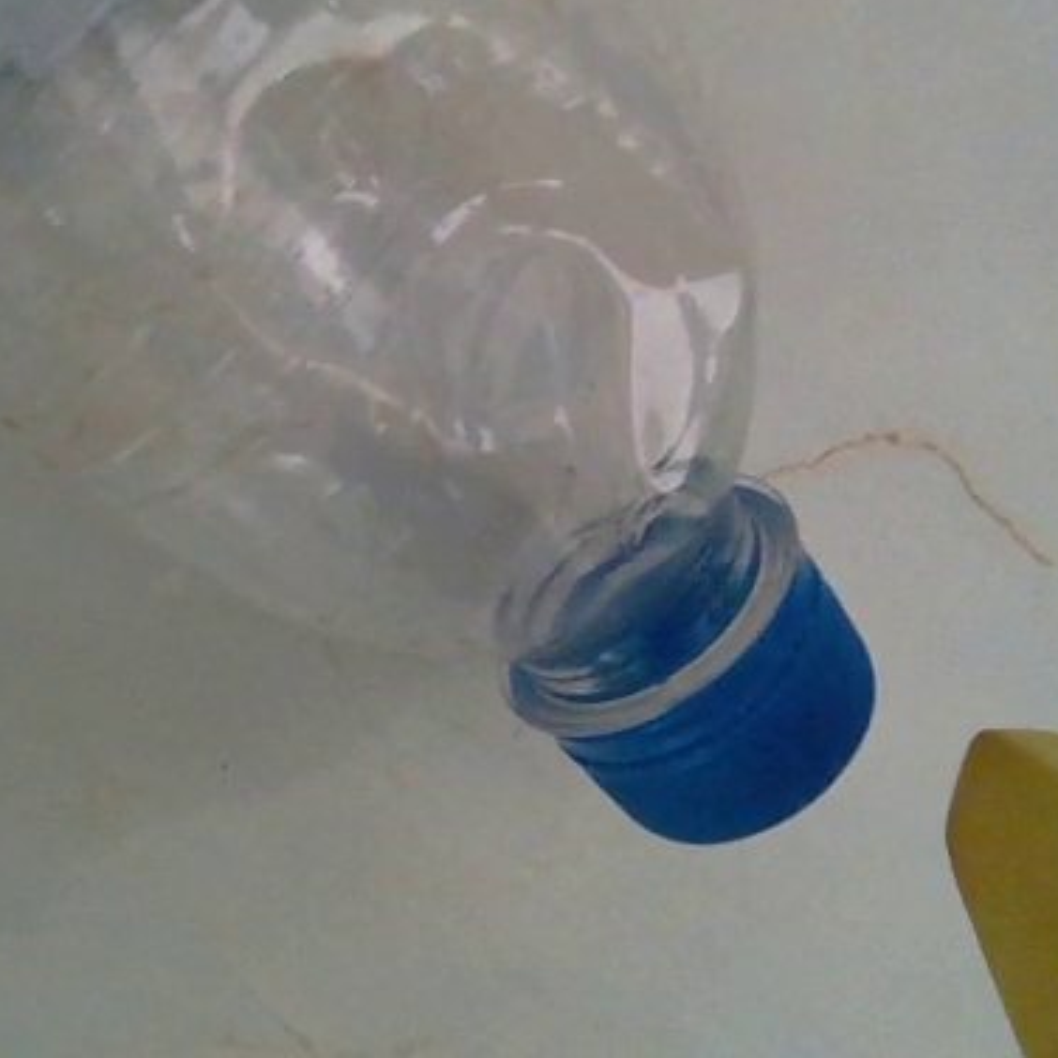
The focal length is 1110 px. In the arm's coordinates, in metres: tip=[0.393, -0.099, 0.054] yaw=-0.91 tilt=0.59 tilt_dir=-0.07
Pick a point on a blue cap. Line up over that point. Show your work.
Blue cap: at (727, 704)
Going straight down, the gripper lands at: (268, 683)
Error right in the picture ~ 0.027 m
Error up in the picture ~ 0.006 m
Picture right, in the arm's axes = (cos(yaw), sin(yaw)) = (cos(-0.91), sin(-0.91)) = (0.614, -0.790)
Picture up, in the arm's axes = (-sin(yaw), cos(yaw)) = (0.790, 0.614)
Move = error right * picture right + error up * picture up = 0.027 * (0.614, -0.790) + 0.006 * (0.790, 0.614) = (0.021, -0.018) m
Goal = tip + move = (0.393, -0.099) + (0.021, -0.018) = (0.414, -0.117) m
Distance to move = sqrt(0.021**2 + (-0.018)**2) = 0.028 m
Already lined up (within 0.02 m)? 0.028 >= 0.02, so no
